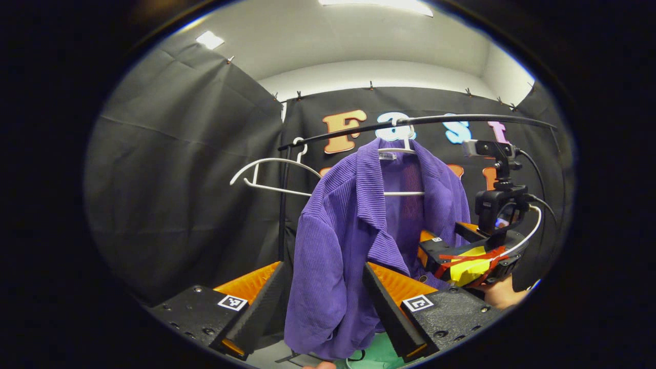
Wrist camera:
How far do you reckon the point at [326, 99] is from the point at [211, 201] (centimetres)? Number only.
106.2
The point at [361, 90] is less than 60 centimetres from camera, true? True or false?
false
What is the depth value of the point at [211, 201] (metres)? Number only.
0.544
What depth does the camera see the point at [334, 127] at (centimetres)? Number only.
98.2
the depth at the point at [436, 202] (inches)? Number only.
9.7
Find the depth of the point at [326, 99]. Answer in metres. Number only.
1.060
